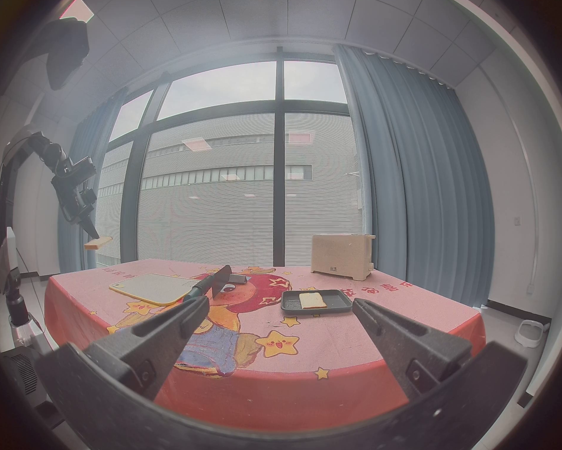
Q: Say how far the surface at (x=165, y=216) is from the surface at (x=310, y=293). Tell me briefly.
A: Around 138.0 centimetres.
Q: Tell me how far it is between the surface at (x=286, y=93) and the surface at (x=305, y=165). Tell me briefly.
A: About 72.8 centimetres.
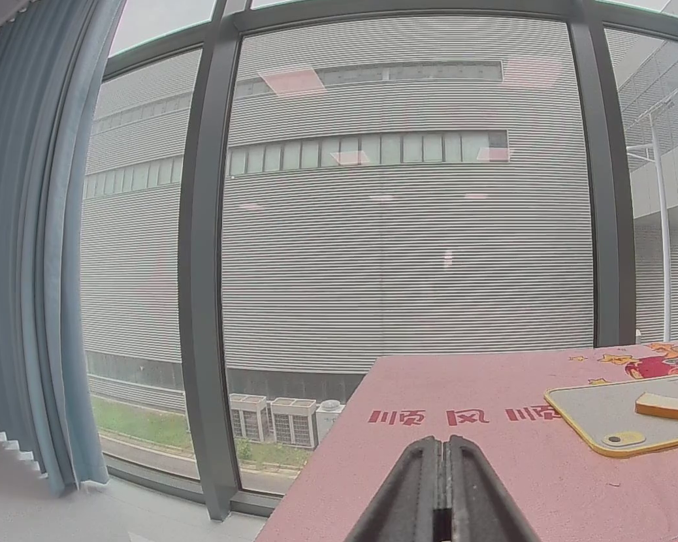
Q: Say how far the surface at (x=488, y=384) is from the surface at (x=486, y=269). Tell me briefly.
A: Around 68.6 centimetres.
Q: Tell me how far it is between the surface at (x=449, y=127) and the surface at (x=254, y=320). Tell me briefly.
A: About 100.9 centimetres.
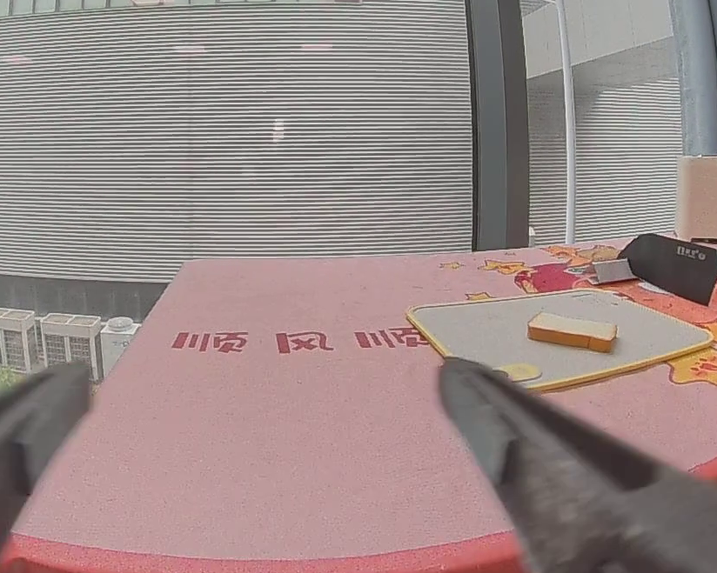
Q: Say how far the surface at (x=465, y=280) is from the surface at (x=150, y=276). Tell me briefly.
A: Around 84.7 centimetres.
Q: Tell me how far it is between the surface at (x=246, y=349) and the surface at (x=370, y=550). Tell me briefly.
A: About 23.6 centimetres.
